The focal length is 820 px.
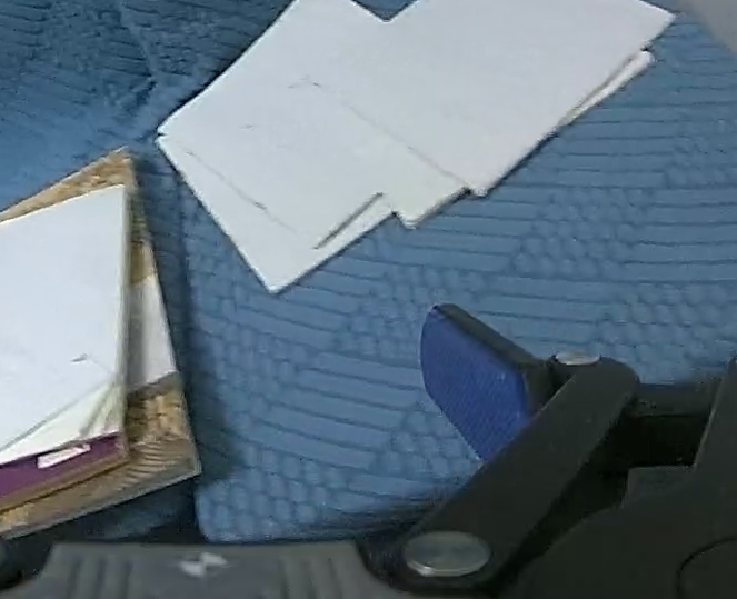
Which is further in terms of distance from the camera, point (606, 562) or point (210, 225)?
point (210, 225)

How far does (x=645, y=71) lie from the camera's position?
0.50m

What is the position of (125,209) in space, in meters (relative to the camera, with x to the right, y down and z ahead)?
(-0.153, -0.056, 0.515)

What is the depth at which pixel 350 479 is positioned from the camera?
0.41 m

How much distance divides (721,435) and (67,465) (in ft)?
1.26

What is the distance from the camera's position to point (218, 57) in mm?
619

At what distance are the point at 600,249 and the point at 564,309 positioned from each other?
0.134 feet

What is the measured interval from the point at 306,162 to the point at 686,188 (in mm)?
243

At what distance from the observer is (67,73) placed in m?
0.64

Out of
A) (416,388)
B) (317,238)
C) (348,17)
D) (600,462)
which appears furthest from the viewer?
(348,17)

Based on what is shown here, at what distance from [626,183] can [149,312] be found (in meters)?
0.28

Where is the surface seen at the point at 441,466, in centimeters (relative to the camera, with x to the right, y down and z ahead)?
(3.7, 8.0, 40.0)

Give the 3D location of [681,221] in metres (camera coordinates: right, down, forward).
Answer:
(0.170, -0.035, 0.432)

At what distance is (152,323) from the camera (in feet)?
1.54

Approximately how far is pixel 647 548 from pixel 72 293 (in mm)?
450

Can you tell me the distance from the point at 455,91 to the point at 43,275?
0.29 m

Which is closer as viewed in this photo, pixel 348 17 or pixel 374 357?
pixel 374 357

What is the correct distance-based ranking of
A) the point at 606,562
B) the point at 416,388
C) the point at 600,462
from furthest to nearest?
1. the point at 416,388
2. the point at 600,462
3. the point at 606,562

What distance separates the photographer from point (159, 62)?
0.61 metres

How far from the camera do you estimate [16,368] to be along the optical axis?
448 millimetres

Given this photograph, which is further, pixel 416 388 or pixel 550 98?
pixel 550 98

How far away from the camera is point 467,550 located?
66mm

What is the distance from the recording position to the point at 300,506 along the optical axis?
16.02 inches
